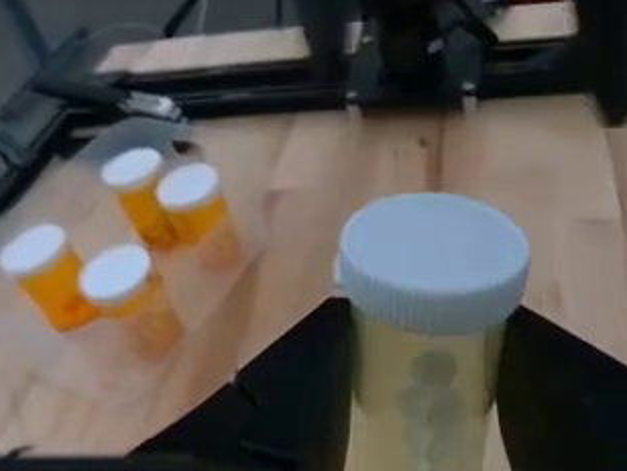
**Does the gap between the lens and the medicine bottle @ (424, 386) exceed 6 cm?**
yes

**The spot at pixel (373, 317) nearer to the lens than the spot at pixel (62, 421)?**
yes

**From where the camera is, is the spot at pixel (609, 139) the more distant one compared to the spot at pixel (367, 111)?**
no

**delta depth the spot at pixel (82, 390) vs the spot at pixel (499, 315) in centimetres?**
35.8 cm

